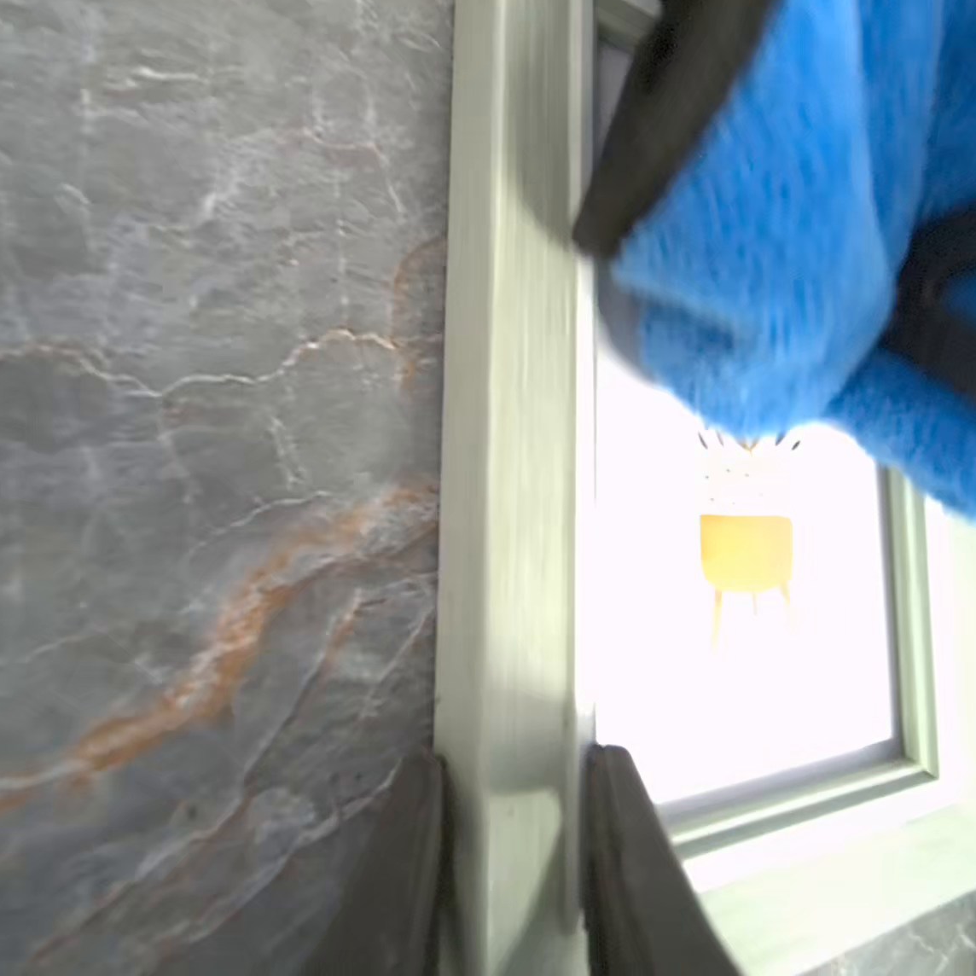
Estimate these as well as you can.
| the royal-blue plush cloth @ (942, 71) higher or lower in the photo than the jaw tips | Higher |
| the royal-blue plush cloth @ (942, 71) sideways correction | Right by 6.8 centimeters |
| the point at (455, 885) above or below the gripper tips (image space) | Below |
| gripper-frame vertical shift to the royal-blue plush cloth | Up by 9.8 centimeters |
